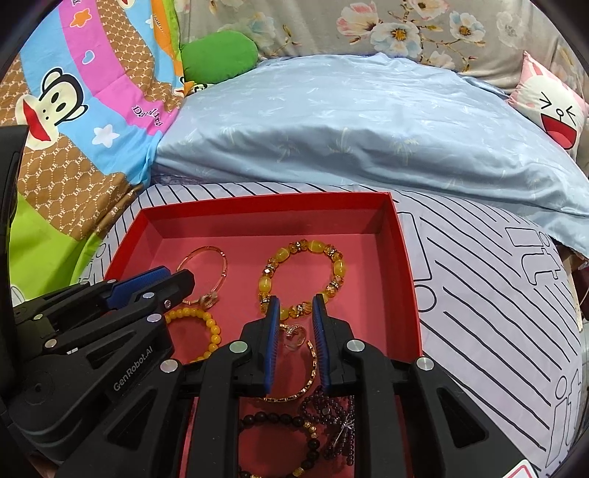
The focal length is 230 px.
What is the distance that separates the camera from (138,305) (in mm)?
82

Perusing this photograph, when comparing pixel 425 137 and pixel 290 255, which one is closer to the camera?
pixel 290 255

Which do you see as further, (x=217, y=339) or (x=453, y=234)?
(x=453, y=234)

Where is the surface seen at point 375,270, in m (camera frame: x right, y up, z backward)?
(0.064, -0.019, -0.176)

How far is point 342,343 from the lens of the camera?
0.270 ft

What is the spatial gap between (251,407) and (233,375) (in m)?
0.087

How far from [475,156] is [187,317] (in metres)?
0.409

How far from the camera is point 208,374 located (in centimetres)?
6.1

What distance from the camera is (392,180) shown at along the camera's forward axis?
0.302 meters

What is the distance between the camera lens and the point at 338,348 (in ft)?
0.262

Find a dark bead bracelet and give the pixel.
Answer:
[280, 441]

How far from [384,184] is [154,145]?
0.421 m

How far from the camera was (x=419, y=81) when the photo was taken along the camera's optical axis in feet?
1.572

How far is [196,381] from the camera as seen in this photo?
0.063 meters

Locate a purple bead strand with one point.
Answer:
[339, 423]

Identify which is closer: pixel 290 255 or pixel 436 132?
pixel 290 255

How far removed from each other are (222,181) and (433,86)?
0.646 meters

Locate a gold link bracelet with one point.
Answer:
(313, 371)

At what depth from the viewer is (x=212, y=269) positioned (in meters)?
0.199

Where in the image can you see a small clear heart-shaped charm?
[295, 336]

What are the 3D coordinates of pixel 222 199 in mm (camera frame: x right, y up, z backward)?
(-62, 40, -183)
